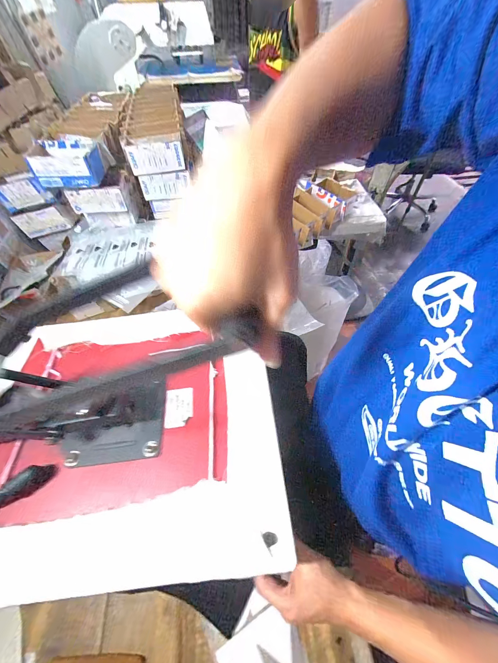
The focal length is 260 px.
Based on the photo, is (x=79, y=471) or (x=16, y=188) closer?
(x=79, y=471)

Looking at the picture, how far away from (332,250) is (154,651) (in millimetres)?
1674

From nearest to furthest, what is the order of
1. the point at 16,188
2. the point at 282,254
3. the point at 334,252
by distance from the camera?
the point at 282,254, the point at 16,188, the point at 334,252

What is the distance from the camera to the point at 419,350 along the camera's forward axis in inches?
8.78

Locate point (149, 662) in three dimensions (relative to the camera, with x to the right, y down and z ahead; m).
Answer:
(-0.153, 0.508, 0.409)

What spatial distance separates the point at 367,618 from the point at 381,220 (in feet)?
3.923

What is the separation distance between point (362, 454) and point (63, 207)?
106.7 centimetres

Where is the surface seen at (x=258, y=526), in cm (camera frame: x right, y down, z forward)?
(1.2, 24.1, 32.8)

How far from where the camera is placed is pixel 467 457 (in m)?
0.188

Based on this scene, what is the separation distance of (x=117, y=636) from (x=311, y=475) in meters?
0.398

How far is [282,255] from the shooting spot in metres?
0.156

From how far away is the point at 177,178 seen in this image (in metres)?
0.833

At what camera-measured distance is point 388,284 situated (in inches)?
79.67

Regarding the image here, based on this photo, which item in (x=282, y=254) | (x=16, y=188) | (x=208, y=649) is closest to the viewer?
(x=282, y=254)

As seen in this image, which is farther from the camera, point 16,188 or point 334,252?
point 334,252

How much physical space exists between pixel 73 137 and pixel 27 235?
0.379 metres

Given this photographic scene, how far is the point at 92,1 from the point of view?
1621 mm

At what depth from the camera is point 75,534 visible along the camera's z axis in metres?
0.335

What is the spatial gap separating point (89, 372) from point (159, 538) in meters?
0.297

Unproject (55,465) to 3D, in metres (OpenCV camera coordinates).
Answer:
(-0.280, 0.193, 0.381)

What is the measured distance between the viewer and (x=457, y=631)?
0.297 metres

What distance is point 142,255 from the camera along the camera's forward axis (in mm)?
817

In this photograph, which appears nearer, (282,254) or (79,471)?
(282,254)
